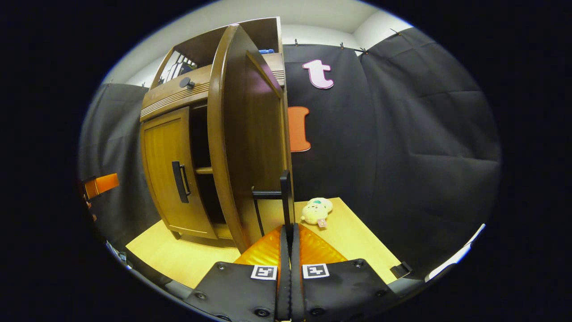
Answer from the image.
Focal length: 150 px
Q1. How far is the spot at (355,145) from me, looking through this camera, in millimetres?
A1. 904 mm.

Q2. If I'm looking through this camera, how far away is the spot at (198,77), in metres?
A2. 0.308 m.

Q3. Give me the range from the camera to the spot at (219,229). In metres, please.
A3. 0.462 m.

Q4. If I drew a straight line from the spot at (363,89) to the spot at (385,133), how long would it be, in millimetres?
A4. 407 mm.

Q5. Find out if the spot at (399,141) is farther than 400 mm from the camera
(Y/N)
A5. Y.

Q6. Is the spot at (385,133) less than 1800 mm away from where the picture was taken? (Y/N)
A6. Y.

